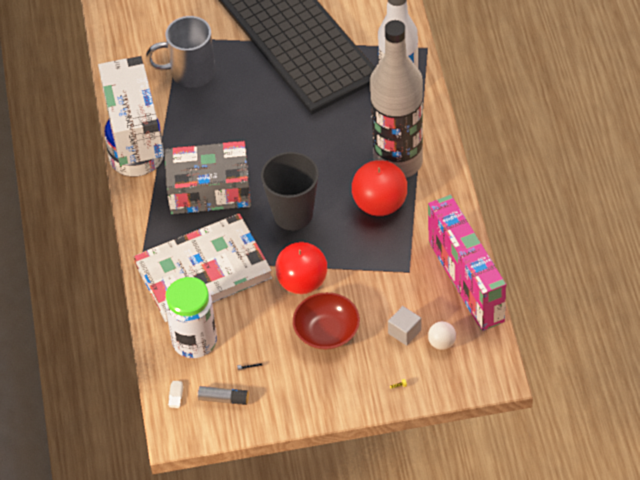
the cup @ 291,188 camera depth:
324 centimeters
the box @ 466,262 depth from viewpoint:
306 centimeters
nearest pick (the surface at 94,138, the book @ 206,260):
the book @ 206,260
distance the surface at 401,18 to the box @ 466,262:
40 centimeters
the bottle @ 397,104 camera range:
313 centimeters
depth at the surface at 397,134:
318 centimeters
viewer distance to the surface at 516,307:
406 centimeters
